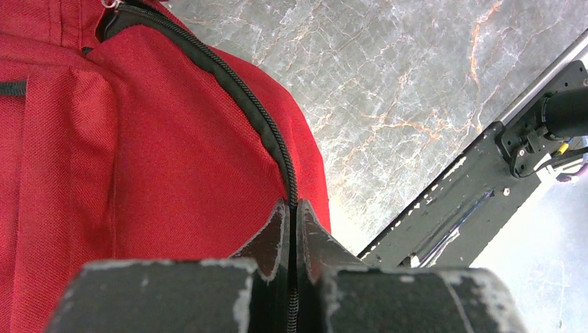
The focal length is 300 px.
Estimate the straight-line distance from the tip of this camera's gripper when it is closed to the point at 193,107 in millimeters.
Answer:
123

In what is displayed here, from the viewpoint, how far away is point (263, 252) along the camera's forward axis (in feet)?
0.27

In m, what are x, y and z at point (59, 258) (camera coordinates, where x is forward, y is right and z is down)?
(0.206, -0.166, 0.063)

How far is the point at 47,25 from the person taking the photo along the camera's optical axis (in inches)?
8.79

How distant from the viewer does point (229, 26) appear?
28.7 centimetres

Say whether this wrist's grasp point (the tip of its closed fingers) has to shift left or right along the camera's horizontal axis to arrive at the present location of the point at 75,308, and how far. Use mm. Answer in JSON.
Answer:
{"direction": "left", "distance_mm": 21}

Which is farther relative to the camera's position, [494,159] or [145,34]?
[494,159]

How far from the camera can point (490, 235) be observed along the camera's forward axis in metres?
0.39

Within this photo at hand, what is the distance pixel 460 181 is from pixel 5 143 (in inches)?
17.37

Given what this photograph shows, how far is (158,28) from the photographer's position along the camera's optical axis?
21.7 cm

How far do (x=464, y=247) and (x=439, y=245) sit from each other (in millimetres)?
39

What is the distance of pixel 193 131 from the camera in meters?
0.23

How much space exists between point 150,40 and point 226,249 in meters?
0.17

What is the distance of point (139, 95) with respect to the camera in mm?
233

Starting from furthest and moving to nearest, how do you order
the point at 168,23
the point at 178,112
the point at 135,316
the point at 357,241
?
the point at 357,241 > the point at 178,112 > the point at 168,23 > the point at 135,316

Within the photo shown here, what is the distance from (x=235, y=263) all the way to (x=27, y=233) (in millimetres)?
240

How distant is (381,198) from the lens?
340mm

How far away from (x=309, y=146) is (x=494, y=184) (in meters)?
0.29

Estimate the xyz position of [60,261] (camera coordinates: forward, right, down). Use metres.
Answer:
(0.206, -0.166, 0.066)

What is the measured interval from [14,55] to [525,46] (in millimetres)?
560

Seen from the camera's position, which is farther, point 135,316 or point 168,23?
point 168,23

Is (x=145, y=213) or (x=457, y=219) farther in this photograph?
(x=457, y=219)

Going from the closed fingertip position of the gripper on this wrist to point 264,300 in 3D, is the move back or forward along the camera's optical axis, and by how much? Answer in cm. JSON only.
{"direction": "back", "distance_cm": 10.4}

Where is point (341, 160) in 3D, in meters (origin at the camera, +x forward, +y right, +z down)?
(0.325, 0.046, -0.007)

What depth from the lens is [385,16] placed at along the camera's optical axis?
0.34m

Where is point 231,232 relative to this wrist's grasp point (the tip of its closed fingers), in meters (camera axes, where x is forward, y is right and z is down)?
(0.081, -0.050, 0.031)

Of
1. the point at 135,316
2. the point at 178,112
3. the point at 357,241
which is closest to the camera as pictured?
the point at 135,316
